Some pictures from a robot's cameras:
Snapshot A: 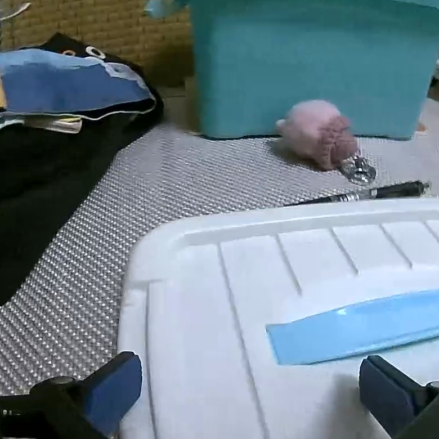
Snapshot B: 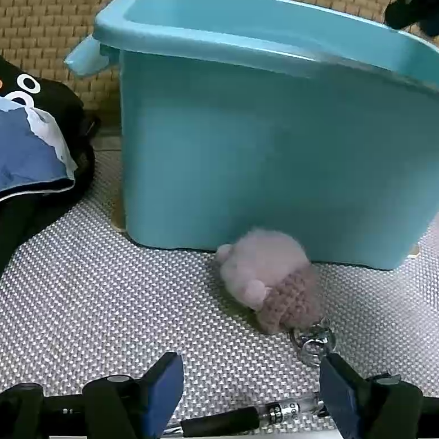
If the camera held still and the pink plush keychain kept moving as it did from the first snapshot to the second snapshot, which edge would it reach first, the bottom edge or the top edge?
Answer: the bottom edge
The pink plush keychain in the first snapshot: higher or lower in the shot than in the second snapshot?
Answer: higher
